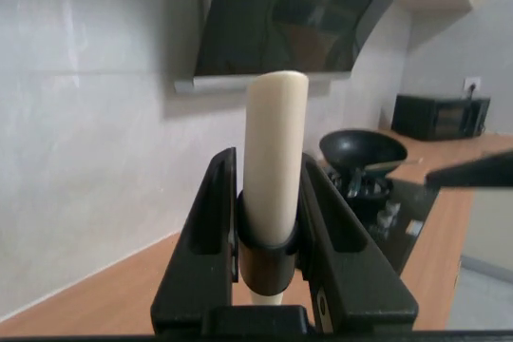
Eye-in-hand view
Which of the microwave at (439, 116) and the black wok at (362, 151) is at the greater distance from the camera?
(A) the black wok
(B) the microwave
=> (B) the microwave
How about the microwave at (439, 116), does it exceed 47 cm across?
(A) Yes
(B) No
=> (B) No
